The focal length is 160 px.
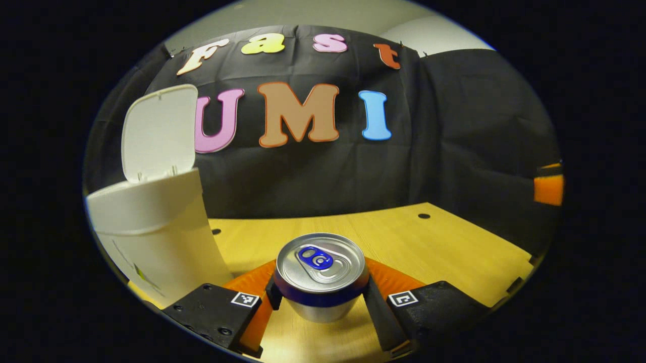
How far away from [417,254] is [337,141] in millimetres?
520

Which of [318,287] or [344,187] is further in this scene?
[344,187]

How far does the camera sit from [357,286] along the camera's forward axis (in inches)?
3.40

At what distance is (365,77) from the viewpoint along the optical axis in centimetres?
56.6

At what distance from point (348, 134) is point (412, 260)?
0.539m

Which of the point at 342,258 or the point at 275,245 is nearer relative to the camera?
the point at 342,258

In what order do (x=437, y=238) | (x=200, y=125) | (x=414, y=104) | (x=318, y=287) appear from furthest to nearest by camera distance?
1. (x=414, y=104)
2. (x=200, y=125)
3. (x=437, y=238)
4. (x=318, y=287)

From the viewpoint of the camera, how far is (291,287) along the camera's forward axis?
83mm

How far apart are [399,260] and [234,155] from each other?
66.5 cm

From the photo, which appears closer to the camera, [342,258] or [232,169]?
[342,258]

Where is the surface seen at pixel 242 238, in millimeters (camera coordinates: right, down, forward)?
(-253, 198, 431)

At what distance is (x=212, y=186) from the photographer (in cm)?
54.9

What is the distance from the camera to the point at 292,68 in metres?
0.519

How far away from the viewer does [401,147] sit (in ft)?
2.144

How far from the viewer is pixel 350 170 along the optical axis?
634 millimetres

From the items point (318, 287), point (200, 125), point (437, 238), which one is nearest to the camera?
point (318, 287)

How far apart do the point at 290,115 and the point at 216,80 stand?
1.434 ft

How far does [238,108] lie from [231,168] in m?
0.275

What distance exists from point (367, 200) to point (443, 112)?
665 millimetres

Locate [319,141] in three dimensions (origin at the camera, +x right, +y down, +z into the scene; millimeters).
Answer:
(-14, -182, 595)

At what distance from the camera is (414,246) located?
0.346m

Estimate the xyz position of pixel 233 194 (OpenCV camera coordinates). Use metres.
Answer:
(-0.361, 0.055, 0.576)

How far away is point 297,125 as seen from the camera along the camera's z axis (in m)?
0.571
